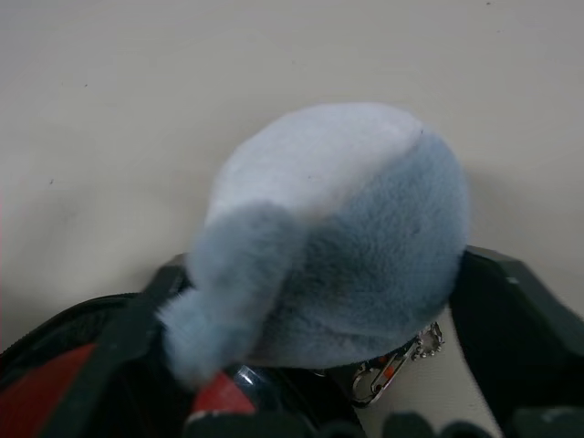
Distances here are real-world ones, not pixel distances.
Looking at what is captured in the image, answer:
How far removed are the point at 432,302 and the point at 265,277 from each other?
0.04m

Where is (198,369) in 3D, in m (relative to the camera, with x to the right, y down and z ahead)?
(-0.015, 0.026, 0.061)

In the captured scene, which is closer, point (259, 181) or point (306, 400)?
point (259, 181)

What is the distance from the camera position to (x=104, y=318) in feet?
0.42

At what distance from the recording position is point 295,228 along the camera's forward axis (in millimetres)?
65

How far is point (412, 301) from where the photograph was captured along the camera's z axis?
0.08 m

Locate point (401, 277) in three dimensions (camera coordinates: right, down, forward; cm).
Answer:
(2.4, 1.3, 7.6)

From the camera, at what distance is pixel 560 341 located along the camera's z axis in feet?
0.20

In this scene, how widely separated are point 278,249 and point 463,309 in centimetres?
5.1

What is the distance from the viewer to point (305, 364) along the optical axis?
78 mm

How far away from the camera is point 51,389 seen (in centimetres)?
12.2

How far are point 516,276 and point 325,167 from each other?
1.77 inches

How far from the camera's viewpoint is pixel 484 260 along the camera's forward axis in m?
0.08

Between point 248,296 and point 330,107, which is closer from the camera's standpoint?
point 248,296

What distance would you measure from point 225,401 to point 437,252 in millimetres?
74

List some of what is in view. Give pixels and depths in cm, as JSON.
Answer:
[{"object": "fuzzy grey-and-white plush charm", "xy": [338, 237], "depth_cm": 6.9}]

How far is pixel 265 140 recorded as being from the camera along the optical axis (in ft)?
0.26
